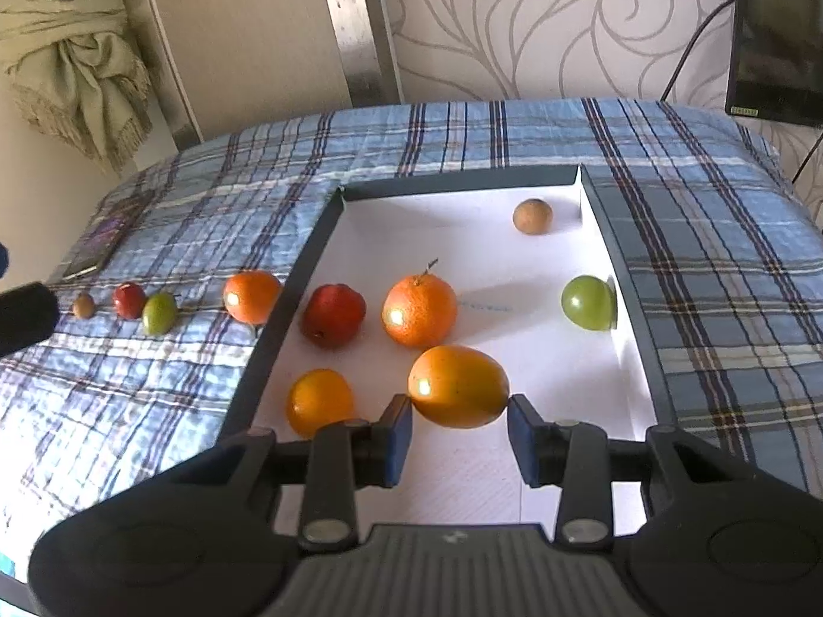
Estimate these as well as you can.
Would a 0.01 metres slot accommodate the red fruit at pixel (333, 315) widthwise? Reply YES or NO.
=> NO
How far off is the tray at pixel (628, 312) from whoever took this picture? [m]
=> 0.191 metres
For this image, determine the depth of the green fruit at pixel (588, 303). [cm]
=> 21.2 centimetres
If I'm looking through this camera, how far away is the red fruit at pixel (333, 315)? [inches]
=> 8.8 inches
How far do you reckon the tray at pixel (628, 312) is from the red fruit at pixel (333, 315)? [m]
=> 0.146 metres
